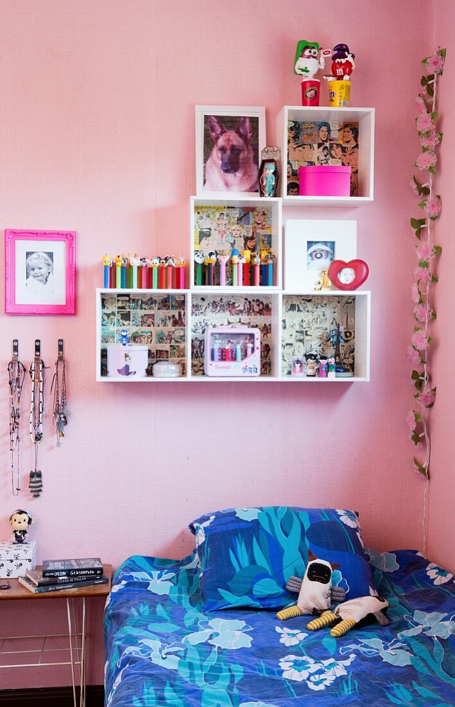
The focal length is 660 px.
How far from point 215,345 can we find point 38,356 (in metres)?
0.66

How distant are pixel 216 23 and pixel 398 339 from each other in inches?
55.5

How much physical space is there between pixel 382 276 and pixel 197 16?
123 cm

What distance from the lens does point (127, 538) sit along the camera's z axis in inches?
101

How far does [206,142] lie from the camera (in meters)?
2.51

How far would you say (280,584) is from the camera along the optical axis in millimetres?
2219

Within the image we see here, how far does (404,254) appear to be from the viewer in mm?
2648

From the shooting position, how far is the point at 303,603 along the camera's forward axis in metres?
2.14

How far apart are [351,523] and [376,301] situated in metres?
0.87

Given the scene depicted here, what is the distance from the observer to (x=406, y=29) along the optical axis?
8.54 feet

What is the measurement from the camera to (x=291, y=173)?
2572 mm

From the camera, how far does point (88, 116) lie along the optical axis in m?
2.49

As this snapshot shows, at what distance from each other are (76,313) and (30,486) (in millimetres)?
673

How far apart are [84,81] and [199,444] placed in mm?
1440

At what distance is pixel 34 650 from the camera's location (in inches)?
98.8

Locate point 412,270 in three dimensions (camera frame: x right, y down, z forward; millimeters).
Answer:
(741, -330, 2654)

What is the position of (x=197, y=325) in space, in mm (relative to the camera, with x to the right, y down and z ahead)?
(-117, -108, 2568)

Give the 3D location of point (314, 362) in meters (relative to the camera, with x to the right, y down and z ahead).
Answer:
(0.33, 0.03, 2.52)
